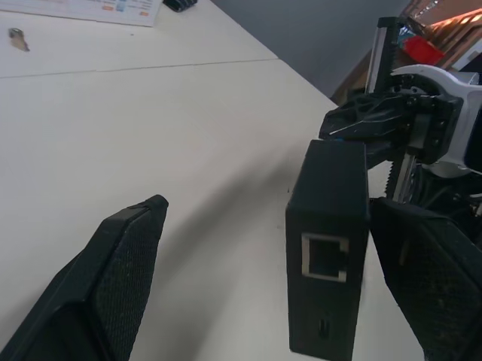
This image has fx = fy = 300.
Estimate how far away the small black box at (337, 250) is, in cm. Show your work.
Physical span ≈ 2.0 cm
Endpoints: (286, 250), (365, 250)
Span in pixels = 365 - 286 = 79 px
Depth = focal length × physical span / span in pixels = 300 × 2.0 / 79 = 7.6 cm
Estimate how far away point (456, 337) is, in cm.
6.1
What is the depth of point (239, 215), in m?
0.251
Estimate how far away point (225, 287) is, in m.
0.194
